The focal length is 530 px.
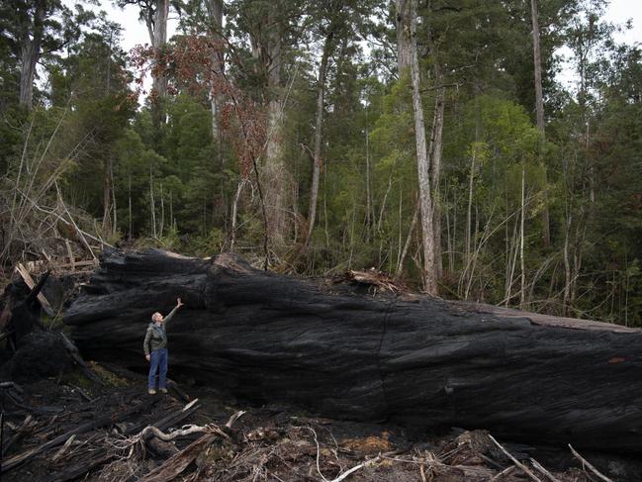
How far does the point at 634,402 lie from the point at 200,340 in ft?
20.7

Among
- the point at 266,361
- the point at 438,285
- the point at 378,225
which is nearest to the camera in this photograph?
the point at 266,361

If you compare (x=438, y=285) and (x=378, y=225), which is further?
(x=378, y=225)

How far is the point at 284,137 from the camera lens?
19.4 m

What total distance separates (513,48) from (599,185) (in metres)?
5.23

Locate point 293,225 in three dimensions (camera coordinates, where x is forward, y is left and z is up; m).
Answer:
(16.91, 0.89, 0.51)

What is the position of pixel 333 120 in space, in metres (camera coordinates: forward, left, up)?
(22.80, -0.56, 5.22)

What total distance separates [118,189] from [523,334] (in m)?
18.8

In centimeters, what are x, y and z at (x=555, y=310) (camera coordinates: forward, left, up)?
(1574, -701, -207)

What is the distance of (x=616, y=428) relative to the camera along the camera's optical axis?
641 centimetres

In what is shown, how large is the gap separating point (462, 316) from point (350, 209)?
13.4m

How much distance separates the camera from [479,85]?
17406 millimetres

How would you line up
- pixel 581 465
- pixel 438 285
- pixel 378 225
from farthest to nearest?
pixel 378 225, pixel 438 285, pixel 581 465

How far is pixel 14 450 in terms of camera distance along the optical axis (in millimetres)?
6539

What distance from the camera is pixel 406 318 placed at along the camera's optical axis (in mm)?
7805

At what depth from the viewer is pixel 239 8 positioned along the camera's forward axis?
19.6 meters

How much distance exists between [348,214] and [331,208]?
2930mm

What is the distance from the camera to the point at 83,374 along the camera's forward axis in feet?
30.6

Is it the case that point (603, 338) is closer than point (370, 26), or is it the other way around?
point (603, 338)

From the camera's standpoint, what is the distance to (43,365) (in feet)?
29.3

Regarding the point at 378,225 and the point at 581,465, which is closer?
the point at 581,465

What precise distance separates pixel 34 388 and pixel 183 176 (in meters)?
16.1

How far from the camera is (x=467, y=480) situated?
5793 millimetres
